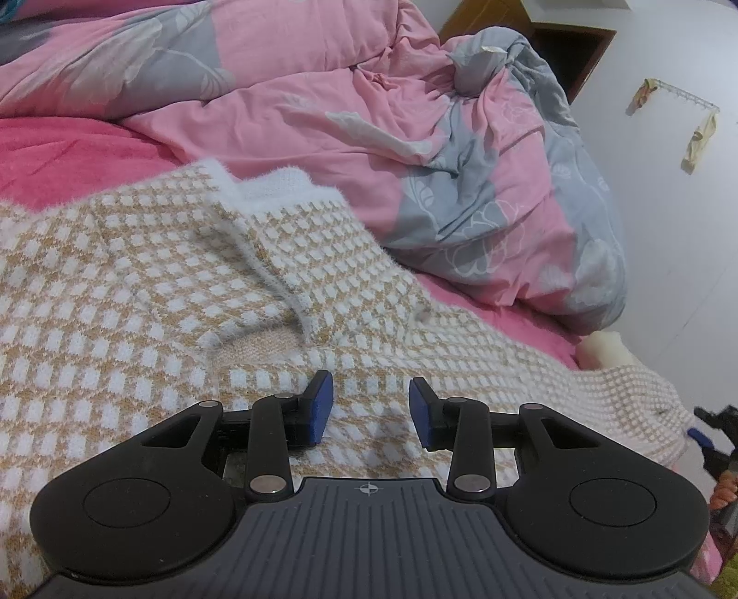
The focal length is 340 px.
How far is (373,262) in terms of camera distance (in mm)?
234

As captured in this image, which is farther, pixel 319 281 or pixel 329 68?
pixel 329 68

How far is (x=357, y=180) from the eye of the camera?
0.29 metres

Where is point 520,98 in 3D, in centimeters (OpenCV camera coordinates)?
(23.8, -32.9, 44.3)

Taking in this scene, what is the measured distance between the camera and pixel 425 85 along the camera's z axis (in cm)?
44.0

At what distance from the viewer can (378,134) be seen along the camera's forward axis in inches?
11.79

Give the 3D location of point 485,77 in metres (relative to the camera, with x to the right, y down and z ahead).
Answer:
(0.180, -0.355, 0.433)

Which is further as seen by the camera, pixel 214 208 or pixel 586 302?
pixel 586 302

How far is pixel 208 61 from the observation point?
0.843 ft

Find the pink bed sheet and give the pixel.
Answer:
[69,152]

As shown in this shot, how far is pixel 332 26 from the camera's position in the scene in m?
0.35

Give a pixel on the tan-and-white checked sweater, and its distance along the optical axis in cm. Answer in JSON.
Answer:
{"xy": [138, 295], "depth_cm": 12.4}

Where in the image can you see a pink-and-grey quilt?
(415,138)

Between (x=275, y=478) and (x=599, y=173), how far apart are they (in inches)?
29.47

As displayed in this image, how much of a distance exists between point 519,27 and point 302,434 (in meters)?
2.77

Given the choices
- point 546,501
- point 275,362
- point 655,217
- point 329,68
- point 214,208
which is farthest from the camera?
point 655,217

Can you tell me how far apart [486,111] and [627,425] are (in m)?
0.46

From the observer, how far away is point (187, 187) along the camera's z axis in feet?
0.59

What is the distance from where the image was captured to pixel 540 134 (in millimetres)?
432

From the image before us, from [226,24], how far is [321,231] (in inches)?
11.29
